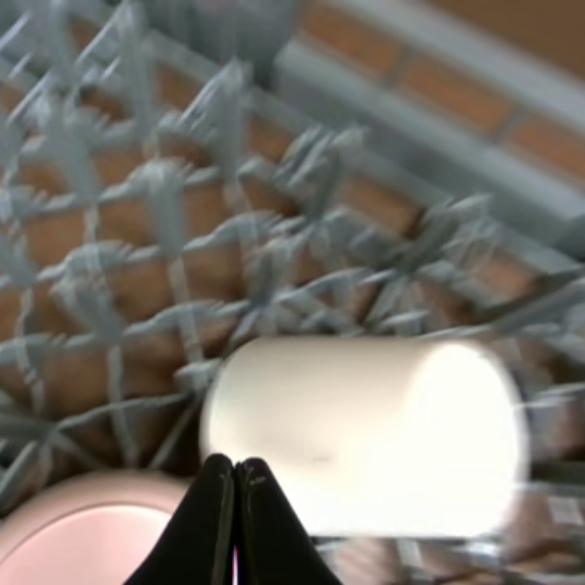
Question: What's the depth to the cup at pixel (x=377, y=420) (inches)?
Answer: 6.0 inches

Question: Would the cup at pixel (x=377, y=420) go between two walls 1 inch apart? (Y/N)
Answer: N

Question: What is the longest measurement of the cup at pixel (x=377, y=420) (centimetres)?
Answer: 10.3 centimetres

